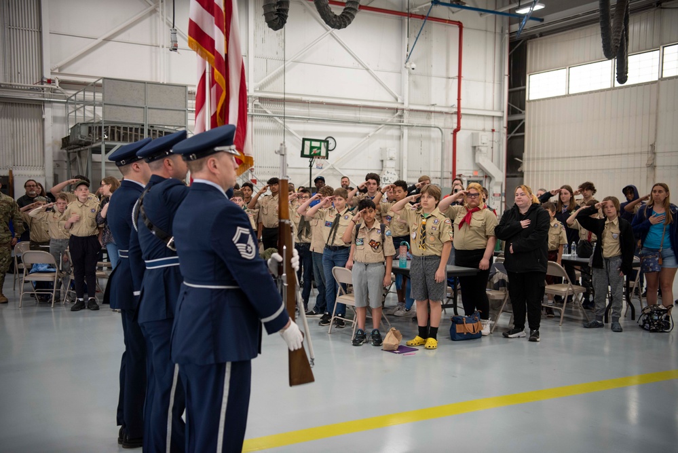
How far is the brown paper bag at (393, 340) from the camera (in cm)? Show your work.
Endpoints: (395, 328), (384, 350)
Real span ≈ 25.5 cm
Span in the image = sqrt((395 - 384)^2 + (350 - 328)^2) = 25 px
Focal length ≈ 570 px
Distance = focal length * real span / span in the image = 570 * 25.5 / 25 = 581.4 cm
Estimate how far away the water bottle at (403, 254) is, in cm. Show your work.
Endpoints: (403, 240), (402, 267)
Real span ≈ 31.6 cm
Span in the image = sqrt((403 - 402)^2 + (267 - 240)^2) = 27 px
Distance = focal length * real span / span in the image = 570 * 31.6 / 27 = 667.1 cm
